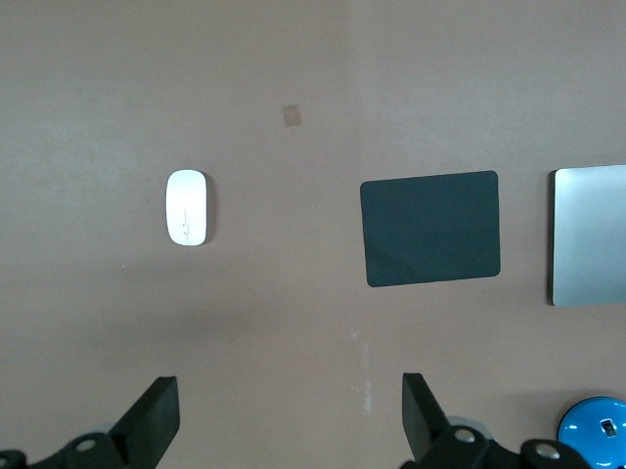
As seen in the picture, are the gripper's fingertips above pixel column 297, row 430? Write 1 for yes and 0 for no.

1

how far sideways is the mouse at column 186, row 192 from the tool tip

Left: 7.1in

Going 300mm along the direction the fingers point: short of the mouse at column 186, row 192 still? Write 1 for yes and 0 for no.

1

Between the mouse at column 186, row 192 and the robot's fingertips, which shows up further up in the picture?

The mouse at column 186, row 192

